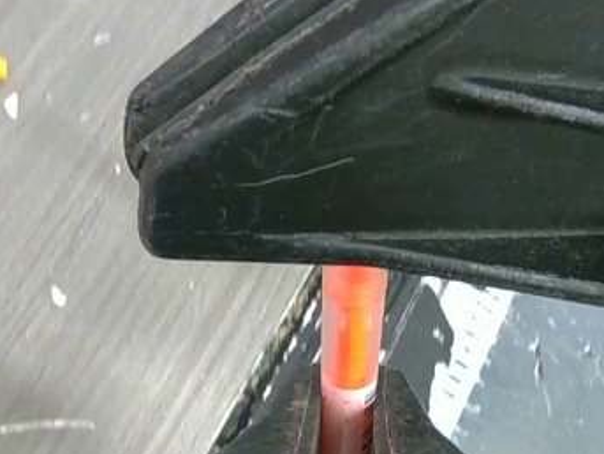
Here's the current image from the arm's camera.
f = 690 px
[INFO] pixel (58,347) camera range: 37.5 cm.
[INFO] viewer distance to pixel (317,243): 9.0 cm.
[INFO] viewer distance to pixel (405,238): 9.3 cm.
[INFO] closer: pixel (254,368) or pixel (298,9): Pixel (298,9).
